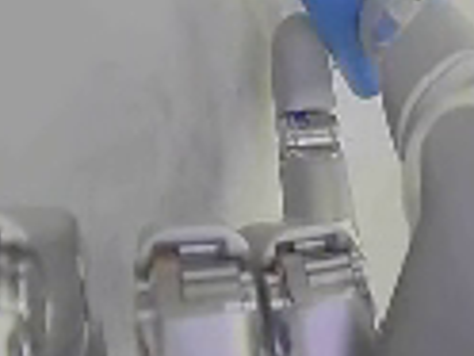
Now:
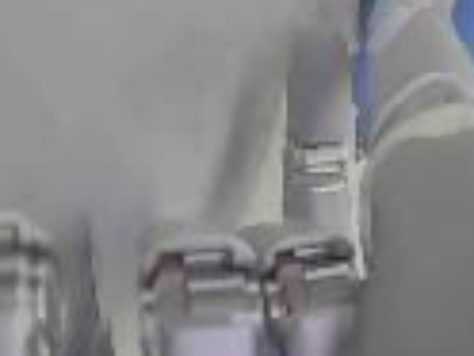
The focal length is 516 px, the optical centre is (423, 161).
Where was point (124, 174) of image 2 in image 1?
[94, 212]
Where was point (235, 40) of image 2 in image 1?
[154, 39]
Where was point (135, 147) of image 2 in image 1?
[96, 184]
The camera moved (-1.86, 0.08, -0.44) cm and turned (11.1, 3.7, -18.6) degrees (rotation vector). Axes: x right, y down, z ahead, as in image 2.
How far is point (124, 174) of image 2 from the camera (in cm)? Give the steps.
Same point in image 1: (94, 212)
Lens distortion: too large to triangulate
Depth ≈ 10.4 cm
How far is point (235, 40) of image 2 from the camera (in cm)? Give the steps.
Same point in image 1: (154, 39)
Lens distortion: too large to triangulate
Depth ≈ 11.5 cm
